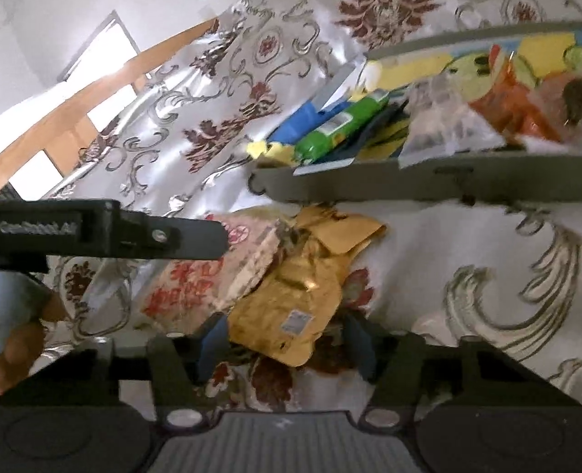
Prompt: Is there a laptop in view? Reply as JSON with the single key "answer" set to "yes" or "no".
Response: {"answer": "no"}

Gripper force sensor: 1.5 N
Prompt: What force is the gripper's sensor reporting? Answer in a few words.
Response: 1.5 N

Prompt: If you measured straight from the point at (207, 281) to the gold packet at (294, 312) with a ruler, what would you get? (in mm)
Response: About 63 mm.

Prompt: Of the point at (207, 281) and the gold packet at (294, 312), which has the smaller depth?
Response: The gold packet.

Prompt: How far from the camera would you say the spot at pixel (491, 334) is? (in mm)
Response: About 111 mm.

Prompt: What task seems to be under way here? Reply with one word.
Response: Sorting

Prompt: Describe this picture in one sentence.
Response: A dark gripper is poised over a few shiny packets lying on a pale, floral-patterned cloth, with a tray full of colorful packages behind them and wooden furniture at the upper left.

